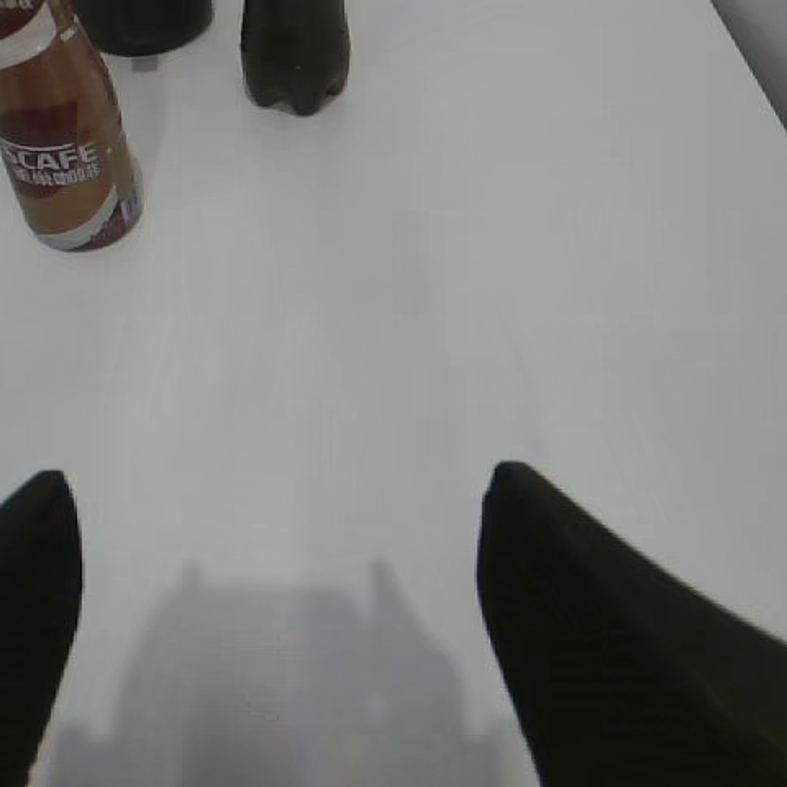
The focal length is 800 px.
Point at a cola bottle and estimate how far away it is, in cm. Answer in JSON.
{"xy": [295, 48], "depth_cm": 38.8}
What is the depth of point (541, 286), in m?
0.340
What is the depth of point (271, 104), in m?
0.420
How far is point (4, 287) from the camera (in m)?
0.354
